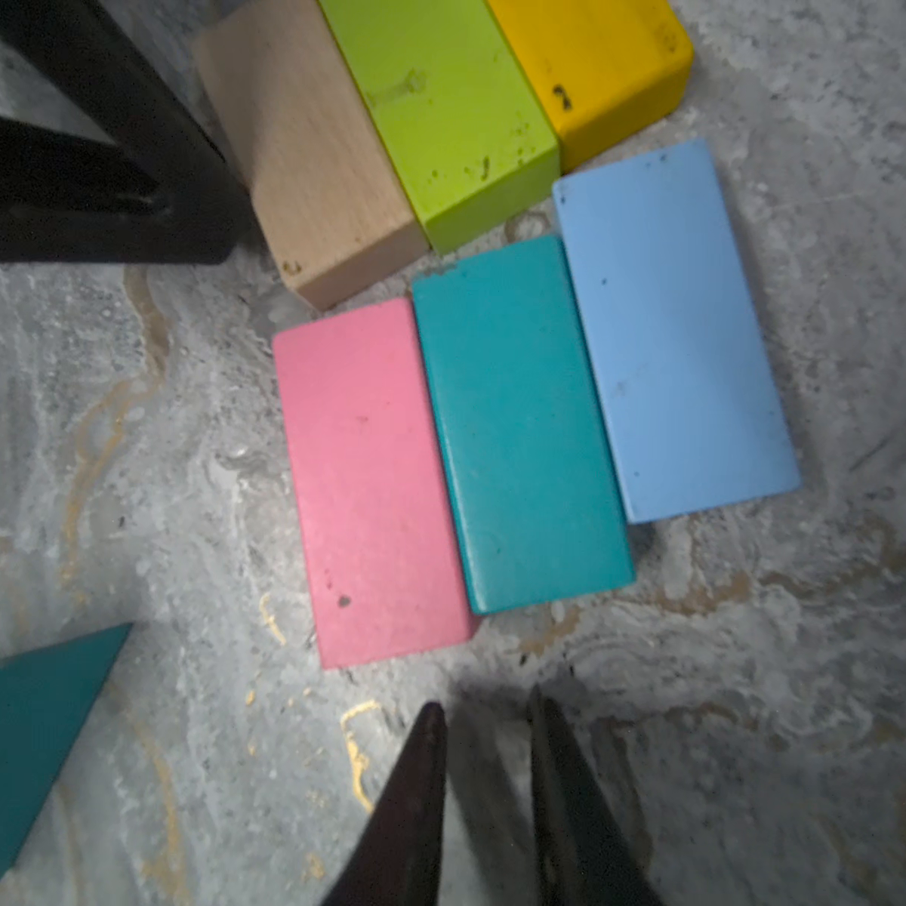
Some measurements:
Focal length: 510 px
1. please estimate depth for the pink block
Approx. 9.2 centimeters
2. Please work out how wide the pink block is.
Approx. 2.8 centimeters
